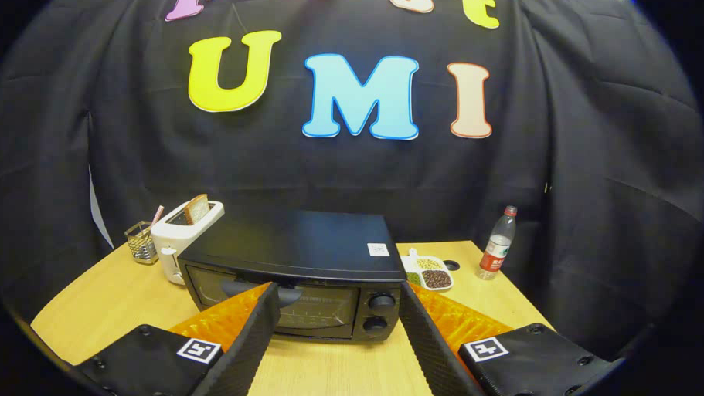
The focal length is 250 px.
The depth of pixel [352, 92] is 27 inches.
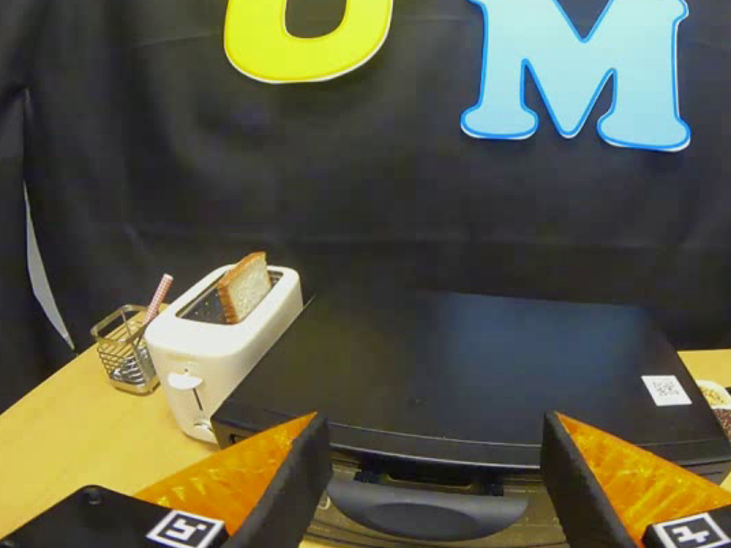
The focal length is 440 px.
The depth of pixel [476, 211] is 24 inches.
